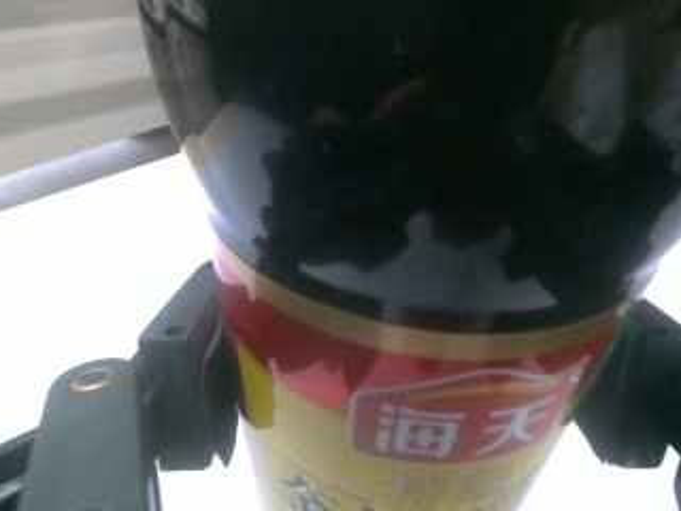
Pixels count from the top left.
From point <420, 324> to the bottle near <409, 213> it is 1.0 cm.
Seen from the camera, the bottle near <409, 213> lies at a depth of 3.1 cm.
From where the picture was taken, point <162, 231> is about 28.5 cm away.
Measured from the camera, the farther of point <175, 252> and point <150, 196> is point <150, 196>.
